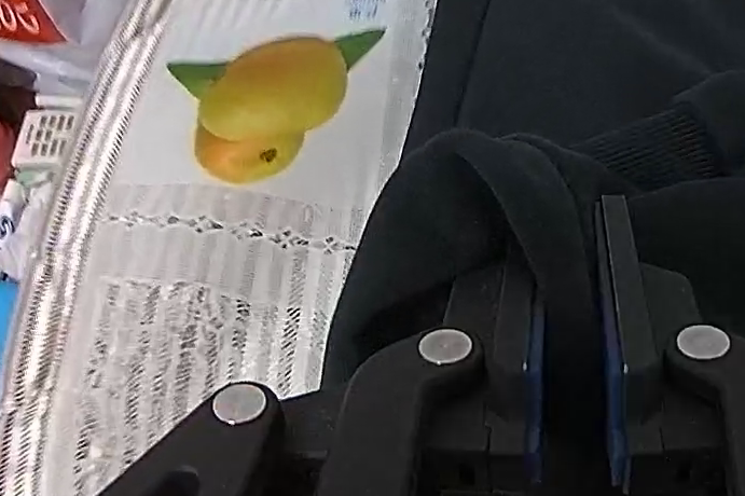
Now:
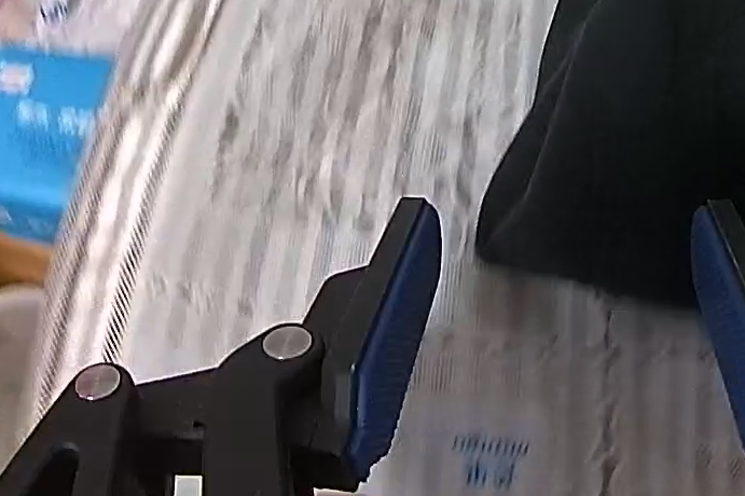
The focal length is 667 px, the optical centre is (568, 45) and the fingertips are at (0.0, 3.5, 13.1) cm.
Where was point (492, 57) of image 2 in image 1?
[298, 362]
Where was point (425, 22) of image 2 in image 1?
[236, 330]
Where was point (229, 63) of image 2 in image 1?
[79, 374]
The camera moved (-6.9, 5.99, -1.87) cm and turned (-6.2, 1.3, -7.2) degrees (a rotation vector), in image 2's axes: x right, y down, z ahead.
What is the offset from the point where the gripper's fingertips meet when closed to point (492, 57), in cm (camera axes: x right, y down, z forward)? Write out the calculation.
Match in image 1: (298, 362)
Lens distortion: too large to triangulate
Depth: about 18.6 cm
Right of the camera = (x - centre x) * depth / focal length = (492 - 568) * 18.6 / 667 = -2.1 cm
Down from the camera = (y - centre y) * depth / focal length = (57 - 45) * 18.6 / 667 = 0.3 cm
From the fingertips = (right, down, depth) - fingertips = (-2.1, 0.3, 18.6) - (0.0, 3.5, 13.1) = (-2.1, -3.2, 5.5) cm
Would closing now pinch that exact spot? no
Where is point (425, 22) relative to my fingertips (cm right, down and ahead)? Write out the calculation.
Match in image 1: (236, 330)
Lens distortion: too large to triangulate
Depth: about 18.8 cm
Right of the camera = (x - centre x) * depth / focal length = (425 - 568) * 18.8 / 667 = -4.0 cm
Down from the camera = (y - centre y) * depth / focal length = (22 - 45) * 18.8 / 667 = -0.6 cm
From the fingertips = (right, down, depth) - fingertips = (-4.0, -0.6, 18.8) - (0.0, 3.5, 13.1) = (-4.0, -4.1, 5.7) cm
Would closing now pinch that exact spot? no
